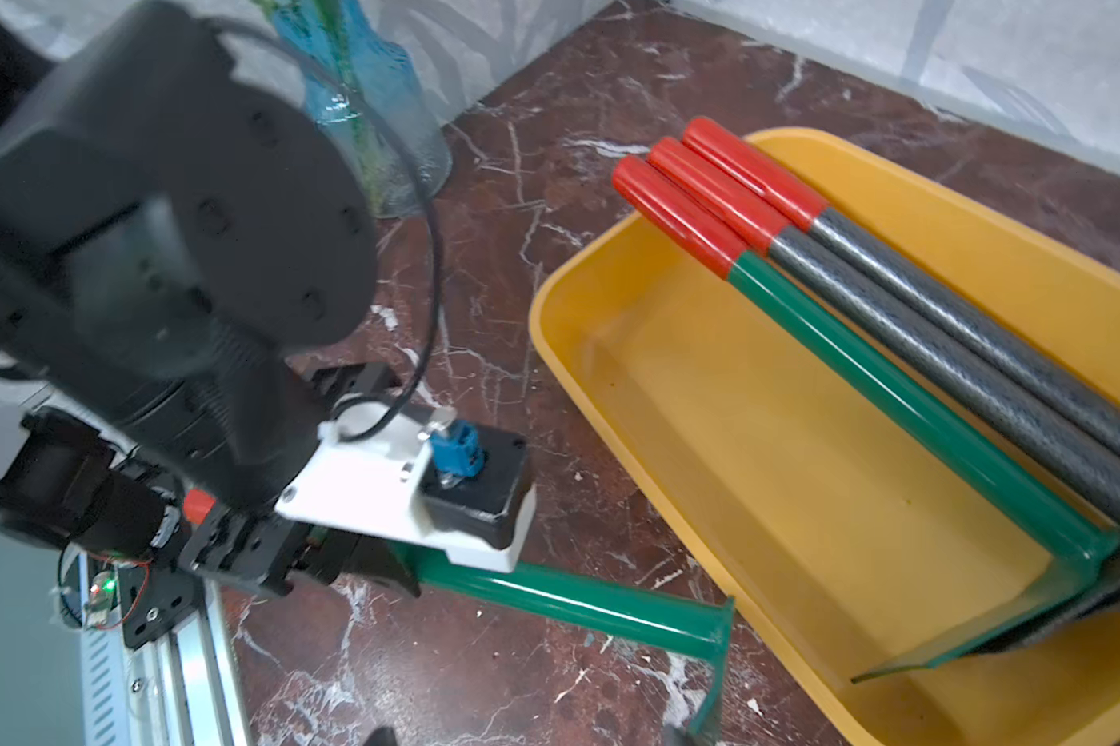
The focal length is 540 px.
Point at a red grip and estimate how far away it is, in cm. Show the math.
Location: (721, 147)
Opposite edges: (690, 123), (818, 216)
Size in pixels = √((818 - 690)² + (216 - 123)²) = 158 px
Actual size ≈ 10.9 cm
Distance from the camera = focal length · actual size / size in pixels = 540 · 10.9 / 158 = 37.3 cm
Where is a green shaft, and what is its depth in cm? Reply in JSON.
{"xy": [1041, 513], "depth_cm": 26.9}
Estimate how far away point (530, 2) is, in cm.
67.8
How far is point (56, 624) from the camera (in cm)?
48.4
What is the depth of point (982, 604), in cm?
28.5
